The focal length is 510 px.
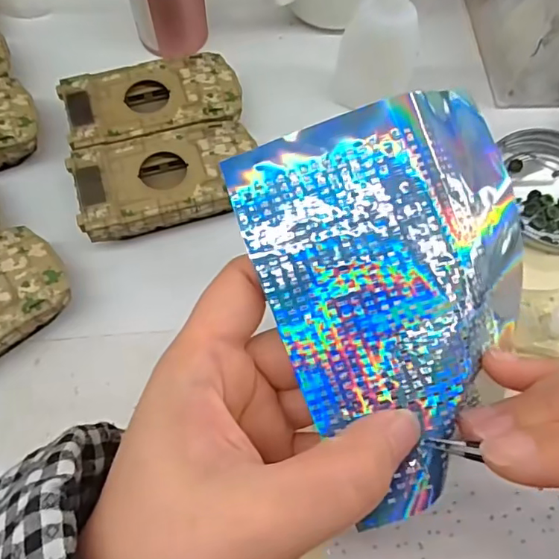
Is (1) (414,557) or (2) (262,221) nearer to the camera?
(2) (262,221)

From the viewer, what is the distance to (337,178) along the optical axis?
166 mm

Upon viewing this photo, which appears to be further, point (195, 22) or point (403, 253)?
point (195, 22)

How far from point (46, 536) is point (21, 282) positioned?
0.14m

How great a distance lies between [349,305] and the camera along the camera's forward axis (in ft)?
0.53

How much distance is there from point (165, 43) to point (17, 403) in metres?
0.23

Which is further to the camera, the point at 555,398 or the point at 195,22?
the point at 195,22

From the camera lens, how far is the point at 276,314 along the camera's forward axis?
16.1cm

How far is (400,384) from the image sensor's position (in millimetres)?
157

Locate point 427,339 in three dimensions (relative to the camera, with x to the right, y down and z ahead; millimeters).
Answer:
(46, 19, 158)

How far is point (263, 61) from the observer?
1.085 ft

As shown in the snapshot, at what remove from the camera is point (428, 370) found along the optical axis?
0.16 metres

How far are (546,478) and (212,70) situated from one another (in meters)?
0.27

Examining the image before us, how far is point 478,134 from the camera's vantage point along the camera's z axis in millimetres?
184

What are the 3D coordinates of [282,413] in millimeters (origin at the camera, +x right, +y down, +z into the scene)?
(1, 46, 173)

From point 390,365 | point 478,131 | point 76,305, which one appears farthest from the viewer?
point 76,305

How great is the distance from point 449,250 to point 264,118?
0.18 m

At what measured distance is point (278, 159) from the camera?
0.552ft

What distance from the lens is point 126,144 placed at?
27.1 centimetres

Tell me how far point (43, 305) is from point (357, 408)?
6.18 inches

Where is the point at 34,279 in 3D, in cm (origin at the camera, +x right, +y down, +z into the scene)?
(-11.5, 0.0, 23.9)

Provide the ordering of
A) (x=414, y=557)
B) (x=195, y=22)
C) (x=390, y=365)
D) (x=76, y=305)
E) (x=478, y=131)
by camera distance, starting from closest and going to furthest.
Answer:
(x=390, y=365), (x=478, y=131), (x=414, y=557), (x=76, y=305), (x=195, y=22)
